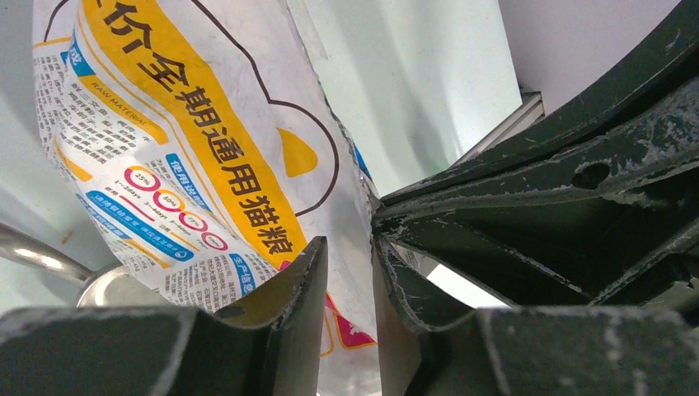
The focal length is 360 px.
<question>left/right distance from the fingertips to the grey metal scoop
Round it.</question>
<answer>22 centimetres left</answer>
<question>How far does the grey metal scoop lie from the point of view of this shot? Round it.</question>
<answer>~32 centimetres</answer>
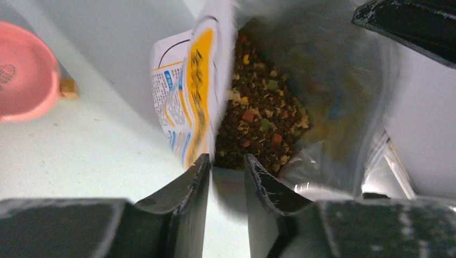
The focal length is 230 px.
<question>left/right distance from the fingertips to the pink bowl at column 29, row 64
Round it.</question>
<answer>28 centimetres left</answer>
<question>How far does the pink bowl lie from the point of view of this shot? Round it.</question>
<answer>~32 centimetres</answer>
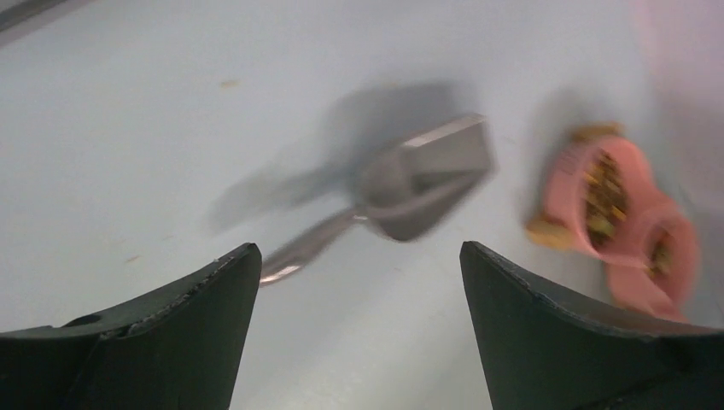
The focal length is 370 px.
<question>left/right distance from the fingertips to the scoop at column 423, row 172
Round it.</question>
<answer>5 centimetres right</answer>
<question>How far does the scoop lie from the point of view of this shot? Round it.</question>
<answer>~31 centimetres</answer>
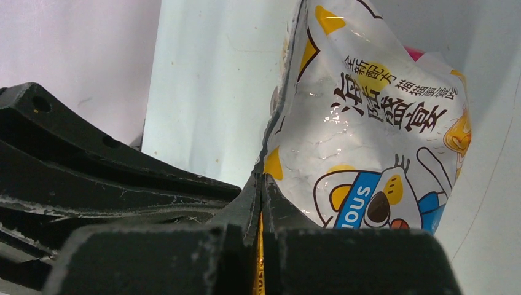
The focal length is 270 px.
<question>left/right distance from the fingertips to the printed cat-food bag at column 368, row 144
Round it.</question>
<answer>7 centimetres right</answer>
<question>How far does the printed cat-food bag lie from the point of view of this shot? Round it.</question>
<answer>~17 centimetres</answer>
